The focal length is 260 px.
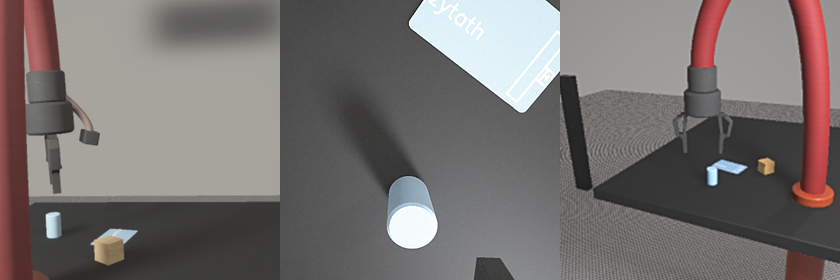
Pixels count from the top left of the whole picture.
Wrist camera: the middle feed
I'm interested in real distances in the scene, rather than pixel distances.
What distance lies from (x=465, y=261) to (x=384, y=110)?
0.378 ft

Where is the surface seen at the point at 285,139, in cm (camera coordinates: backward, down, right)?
(-15.3, -0.1, -8.4)

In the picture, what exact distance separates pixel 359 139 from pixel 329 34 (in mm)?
63

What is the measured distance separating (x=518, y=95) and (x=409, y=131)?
0.067 meters

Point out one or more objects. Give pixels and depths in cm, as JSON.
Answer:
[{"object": "card", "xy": [502, 43], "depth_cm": 15.3}, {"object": "cylinder", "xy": [411, 213], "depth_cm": 12.7}]

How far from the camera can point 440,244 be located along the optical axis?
17.7 cm

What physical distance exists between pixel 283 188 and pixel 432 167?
0.097 metres

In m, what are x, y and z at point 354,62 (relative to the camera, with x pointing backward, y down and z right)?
(-0.148, -0.045, -0.038)

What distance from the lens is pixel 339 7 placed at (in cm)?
14.2

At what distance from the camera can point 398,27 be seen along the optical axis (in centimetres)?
14.7

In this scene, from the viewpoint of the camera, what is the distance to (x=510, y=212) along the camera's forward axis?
6.94 inches

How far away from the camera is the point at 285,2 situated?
0.138 metres

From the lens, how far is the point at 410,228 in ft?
0.421

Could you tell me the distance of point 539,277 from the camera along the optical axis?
0.617 ft

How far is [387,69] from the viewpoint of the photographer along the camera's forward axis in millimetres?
151
